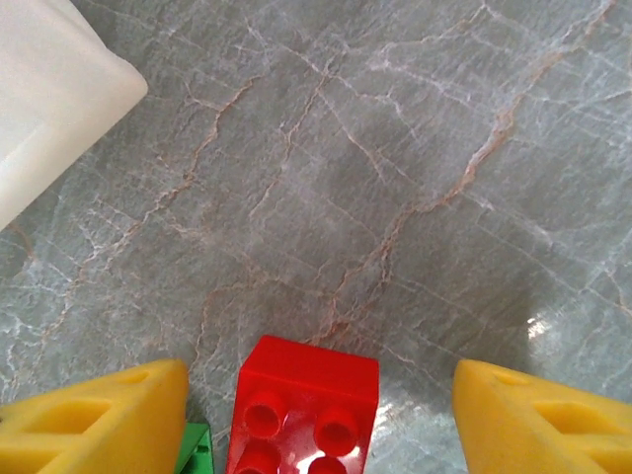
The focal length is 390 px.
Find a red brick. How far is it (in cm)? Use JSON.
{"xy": [306, 405], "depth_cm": 8.5}
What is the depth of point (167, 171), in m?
0.101
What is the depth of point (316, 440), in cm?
8.1
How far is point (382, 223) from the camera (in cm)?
9.5
